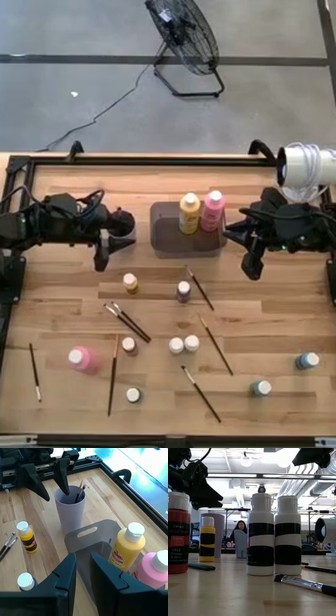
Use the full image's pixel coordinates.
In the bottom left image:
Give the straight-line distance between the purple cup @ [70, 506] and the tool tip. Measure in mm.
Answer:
246 millimetres
